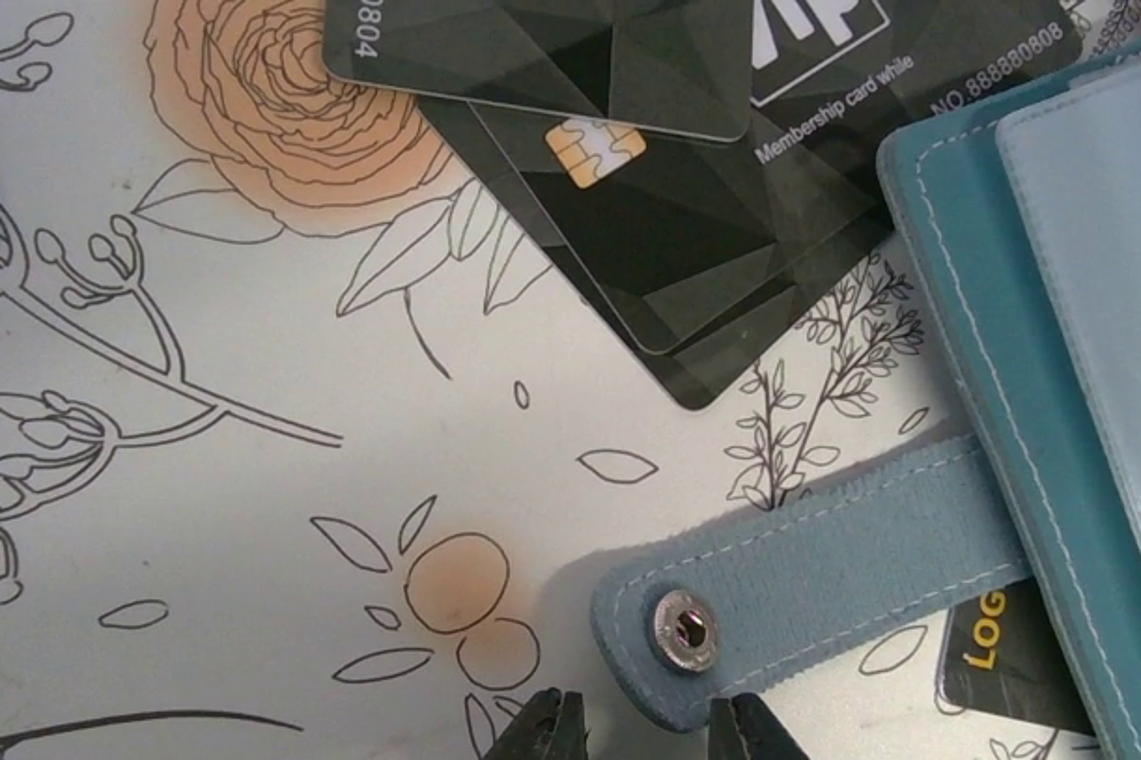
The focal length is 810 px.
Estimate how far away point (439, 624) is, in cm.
9.6
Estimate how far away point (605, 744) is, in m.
0.100
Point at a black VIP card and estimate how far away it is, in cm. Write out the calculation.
Position in the image: (617, 60)
Edges: (331, 70), (749, 70)
Apparent size = 749 − 331 = 418 px
Real size ≈ 5.3 cm
Depth = focal length × real size ÷ apparent size = 810 × 5.3 ÷ 418 = 10.3 cm
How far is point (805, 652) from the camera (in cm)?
10.4
